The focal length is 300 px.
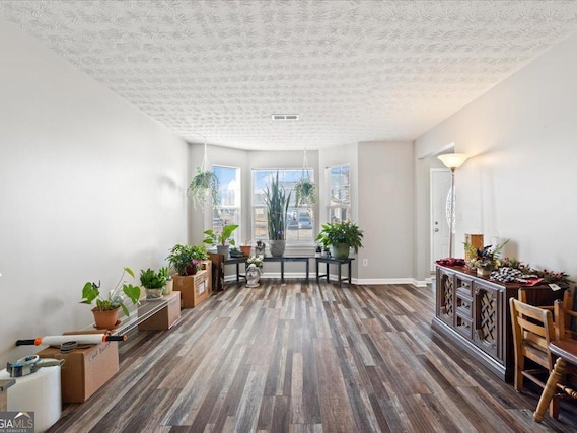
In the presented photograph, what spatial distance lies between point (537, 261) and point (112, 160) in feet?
13.9

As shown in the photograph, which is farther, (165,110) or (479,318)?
(165,110)

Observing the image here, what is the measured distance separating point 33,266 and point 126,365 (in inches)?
43.0

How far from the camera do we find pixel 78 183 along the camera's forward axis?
276 cm

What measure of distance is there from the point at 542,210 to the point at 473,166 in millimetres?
1154

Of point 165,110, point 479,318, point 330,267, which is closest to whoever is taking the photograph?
point 479,318

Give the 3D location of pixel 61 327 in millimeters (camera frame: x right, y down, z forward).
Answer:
(-1898, 925, 2553)

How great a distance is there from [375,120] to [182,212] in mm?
3445

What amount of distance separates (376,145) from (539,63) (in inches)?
118

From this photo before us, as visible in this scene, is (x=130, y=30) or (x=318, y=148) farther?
(x=318, y=148)

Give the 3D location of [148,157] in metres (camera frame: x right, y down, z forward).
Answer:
(-1.87, -0.79, 4.06)

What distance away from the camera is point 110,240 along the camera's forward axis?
3191mm

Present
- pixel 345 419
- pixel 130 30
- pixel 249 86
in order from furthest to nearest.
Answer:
pixel 249 86 > pixel 130 30 > pixel 345 419

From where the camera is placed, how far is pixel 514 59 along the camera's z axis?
2545 millimetres

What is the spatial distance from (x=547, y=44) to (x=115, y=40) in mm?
3343

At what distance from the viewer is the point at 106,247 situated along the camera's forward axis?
10.3ft

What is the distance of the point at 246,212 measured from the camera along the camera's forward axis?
20.2 ft

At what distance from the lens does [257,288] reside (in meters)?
5.32

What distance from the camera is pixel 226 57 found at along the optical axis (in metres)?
2.54

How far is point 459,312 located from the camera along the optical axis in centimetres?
289

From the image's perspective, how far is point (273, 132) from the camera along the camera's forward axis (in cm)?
477

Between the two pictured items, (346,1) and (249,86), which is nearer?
(346,1)

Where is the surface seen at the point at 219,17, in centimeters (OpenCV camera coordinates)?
(-46, -134, 204)
